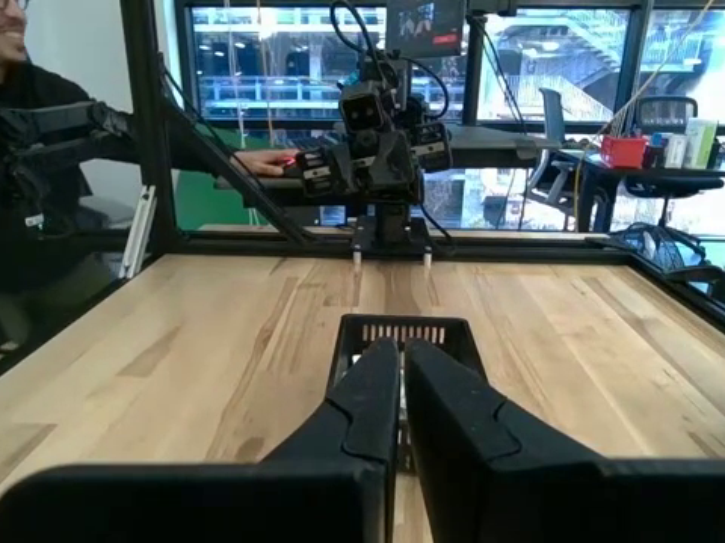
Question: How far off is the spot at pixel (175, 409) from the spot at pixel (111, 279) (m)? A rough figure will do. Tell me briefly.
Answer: It comes to 0.36 m.

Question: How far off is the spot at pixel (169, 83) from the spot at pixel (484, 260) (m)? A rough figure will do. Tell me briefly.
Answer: It comes to 0.55 m.

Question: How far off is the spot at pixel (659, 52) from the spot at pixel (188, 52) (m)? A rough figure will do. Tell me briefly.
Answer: It comes to 3.31 m.

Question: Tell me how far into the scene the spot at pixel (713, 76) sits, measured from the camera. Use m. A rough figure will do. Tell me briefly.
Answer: Estimated at 3.36 m.

